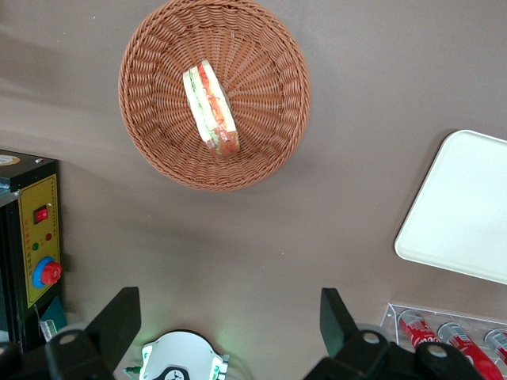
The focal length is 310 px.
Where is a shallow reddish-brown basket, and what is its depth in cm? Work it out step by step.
Location: (269, 87)
Opposite edges: (118, 95), (310, 95)
Size in the image = 310 − 118 = 192 px
Real size ≈ 29.1 cm
Depth = focal length × real size / size in the image = 310 × 29.1 / 192 = 47.0 cm
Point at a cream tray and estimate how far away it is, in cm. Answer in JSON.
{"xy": [466, 214], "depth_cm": 58.3}
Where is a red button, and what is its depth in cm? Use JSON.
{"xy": [51, 273], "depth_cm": 56.8}
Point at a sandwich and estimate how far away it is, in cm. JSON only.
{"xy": [211, 108], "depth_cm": 43.1}
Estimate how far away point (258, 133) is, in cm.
52.6
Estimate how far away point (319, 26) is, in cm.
47.8
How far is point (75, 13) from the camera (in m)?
0.481
